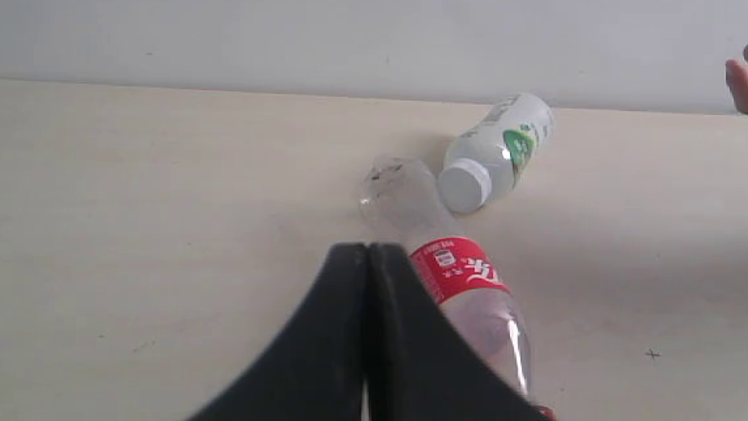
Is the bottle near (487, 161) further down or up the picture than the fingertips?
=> up
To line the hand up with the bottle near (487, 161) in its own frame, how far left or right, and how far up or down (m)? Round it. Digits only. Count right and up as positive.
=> (+0.10, -0.14)
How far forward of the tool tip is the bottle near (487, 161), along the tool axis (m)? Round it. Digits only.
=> 0.38
